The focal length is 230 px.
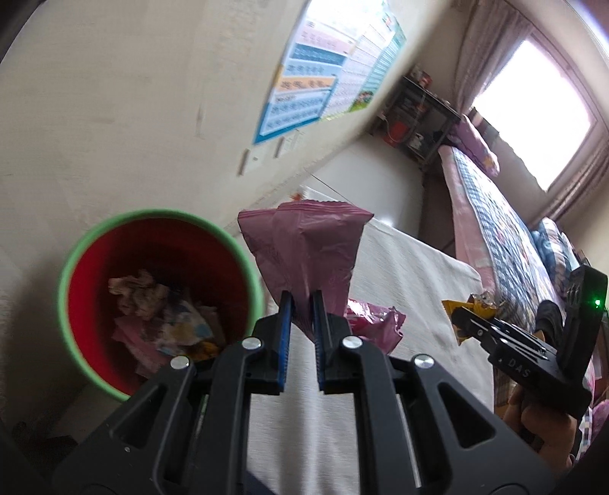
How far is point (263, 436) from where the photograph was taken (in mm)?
179

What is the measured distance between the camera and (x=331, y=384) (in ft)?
0.207

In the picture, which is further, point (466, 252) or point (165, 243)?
point (466, 252)

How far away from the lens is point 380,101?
1648mm

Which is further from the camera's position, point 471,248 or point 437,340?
point 471,248

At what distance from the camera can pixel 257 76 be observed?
381 millimetres

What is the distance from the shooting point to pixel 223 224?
73.6cm

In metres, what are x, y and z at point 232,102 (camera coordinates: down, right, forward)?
(-0.265, -0.136, 0.383)

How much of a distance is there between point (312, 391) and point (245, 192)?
0.629 meters

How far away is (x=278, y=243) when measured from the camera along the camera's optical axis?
0.377 ft

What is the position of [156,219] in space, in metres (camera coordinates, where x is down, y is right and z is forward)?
(-0.027, -0.194, 0.266)

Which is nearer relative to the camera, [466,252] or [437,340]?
[437,340]

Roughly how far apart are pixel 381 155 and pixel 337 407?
2.038 m

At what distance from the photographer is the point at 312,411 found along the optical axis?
0.703 feet

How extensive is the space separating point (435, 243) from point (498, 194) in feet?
3.680

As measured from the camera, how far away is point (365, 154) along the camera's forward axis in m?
1.771

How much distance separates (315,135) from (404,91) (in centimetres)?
178.5
